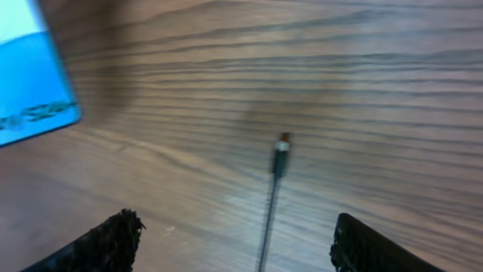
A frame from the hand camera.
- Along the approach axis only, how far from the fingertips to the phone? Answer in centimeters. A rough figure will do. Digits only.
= 6
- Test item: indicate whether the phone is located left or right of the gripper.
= left
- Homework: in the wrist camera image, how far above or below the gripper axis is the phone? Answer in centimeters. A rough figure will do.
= 3 up
